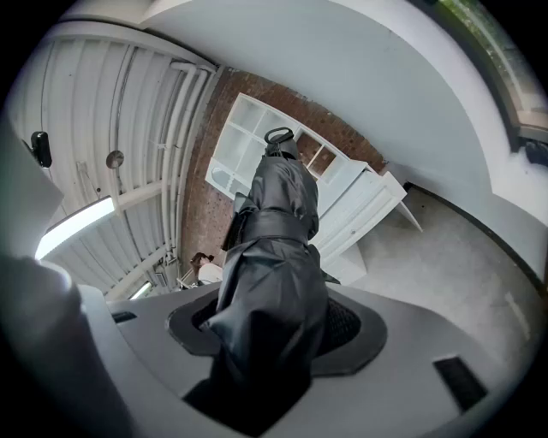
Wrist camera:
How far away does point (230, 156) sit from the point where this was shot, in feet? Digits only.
4.8
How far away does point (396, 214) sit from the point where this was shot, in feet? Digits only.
3.4
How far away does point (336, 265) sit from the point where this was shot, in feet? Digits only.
3.4
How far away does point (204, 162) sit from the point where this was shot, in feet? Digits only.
5.5
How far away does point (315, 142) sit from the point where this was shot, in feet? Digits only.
4.0
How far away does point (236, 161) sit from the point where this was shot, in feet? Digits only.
4.8
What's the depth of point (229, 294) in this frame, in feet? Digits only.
0.2
